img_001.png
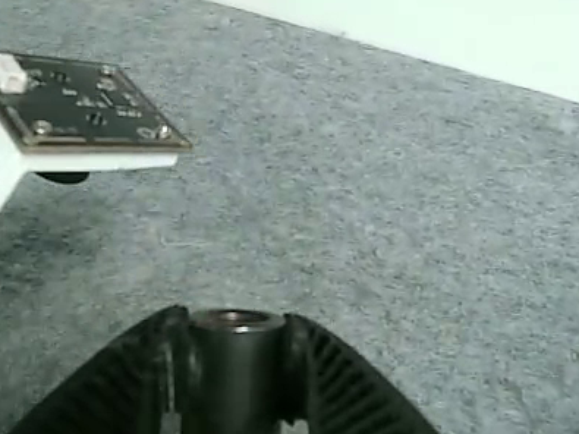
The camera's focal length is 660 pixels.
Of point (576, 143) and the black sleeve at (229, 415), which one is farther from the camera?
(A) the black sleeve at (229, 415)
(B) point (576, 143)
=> B
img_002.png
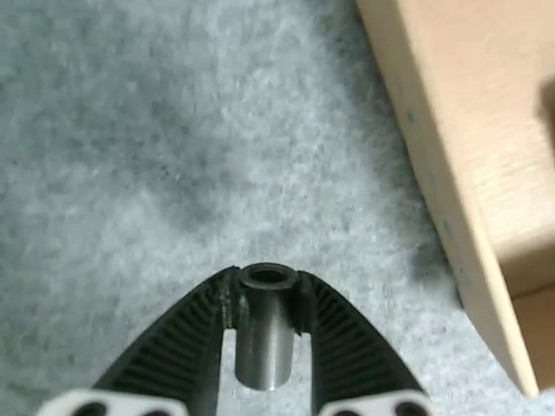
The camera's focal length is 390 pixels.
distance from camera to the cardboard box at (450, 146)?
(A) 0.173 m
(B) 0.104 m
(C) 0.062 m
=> B
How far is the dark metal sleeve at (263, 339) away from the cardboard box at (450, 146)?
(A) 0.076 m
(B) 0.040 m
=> A
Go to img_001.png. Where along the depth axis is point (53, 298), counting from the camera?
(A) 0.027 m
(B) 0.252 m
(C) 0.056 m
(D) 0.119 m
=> B
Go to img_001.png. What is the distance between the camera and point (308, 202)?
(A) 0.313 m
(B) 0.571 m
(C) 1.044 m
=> A
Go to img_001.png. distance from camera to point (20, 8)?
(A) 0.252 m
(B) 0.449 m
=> B
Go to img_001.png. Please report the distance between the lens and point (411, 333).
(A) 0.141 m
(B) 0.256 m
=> B
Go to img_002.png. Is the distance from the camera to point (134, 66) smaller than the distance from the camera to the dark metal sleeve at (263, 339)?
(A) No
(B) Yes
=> A
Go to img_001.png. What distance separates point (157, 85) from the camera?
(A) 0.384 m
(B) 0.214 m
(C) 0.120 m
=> A
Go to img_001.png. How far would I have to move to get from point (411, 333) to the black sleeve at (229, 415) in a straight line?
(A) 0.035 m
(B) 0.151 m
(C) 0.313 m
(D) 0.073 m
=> B
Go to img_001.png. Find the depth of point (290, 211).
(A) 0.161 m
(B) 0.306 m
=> B
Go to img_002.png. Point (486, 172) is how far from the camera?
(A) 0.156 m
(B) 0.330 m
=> A
